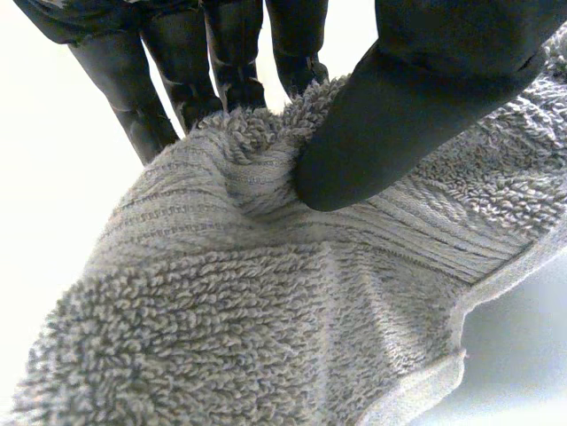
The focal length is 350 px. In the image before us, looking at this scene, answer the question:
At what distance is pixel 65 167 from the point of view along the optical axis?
52.4 centimetres

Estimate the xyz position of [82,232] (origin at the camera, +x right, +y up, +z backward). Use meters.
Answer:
(-0.317, -0.025, -0.543)

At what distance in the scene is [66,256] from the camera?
53.8cm

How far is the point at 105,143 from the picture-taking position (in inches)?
21.23

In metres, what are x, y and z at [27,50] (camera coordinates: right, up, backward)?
(-0.364, 0.235, -0.489)

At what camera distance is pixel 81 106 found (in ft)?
1.710

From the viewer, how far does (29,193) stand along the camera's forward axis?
51.2 centimetres

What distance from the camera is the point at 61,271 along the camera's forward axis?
0.538m

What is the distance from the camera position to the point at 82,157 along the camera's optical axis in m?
0.530

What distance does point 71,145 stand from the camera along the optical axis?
1.717 ft

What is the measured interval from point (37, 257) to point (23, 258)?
18 mm

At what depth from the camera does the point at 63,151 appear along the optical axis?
520 millimetres

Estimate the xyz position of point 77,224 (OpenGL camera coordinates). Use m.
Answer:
(-0.322, -0.013, -0.538)
